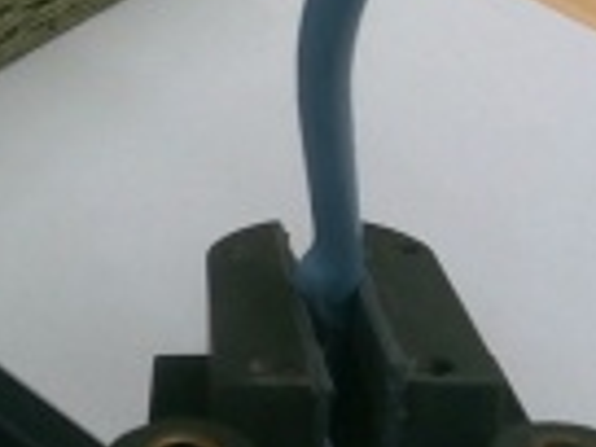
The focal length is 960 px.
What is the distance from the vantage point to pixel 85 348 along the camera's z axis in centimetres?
28.9

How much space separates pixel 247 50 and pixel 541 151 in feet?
0.397

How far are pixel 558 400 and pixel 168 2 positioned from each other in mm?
227

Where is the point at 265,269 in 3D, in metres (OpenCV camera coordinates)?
(-0.004, 0.005, 0.100)

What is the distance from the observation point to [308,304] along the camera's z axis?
0.313 ft

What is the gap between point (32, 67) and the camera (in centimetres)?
37.1

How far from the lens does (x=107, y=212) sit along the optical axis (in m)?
0.325

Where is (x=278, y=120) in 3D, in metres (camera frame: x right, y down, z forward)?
(-0.008, -0.039, 0.363)

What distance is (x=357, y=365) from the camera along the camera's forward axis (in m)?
0.091

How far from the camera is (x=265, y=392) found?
0.078 m

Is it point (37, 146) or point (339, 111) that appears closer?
point (339, 111)

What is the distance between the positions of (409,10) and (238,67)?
0.082 metres

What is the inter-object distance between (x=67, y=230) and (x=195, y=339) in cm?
6.2

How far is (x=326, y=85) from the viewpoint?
0.085 m

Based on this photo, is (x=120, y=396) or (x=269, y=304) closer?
(x=269, y=304)

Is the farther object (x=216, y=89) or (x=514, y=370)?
(x=216, y=89)

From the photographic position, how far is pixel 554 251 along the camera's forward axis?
331 mm

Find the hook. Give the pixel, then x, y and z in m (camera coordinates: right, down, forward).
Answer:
[330, 41], at (0.003, -0.016, 0.083)
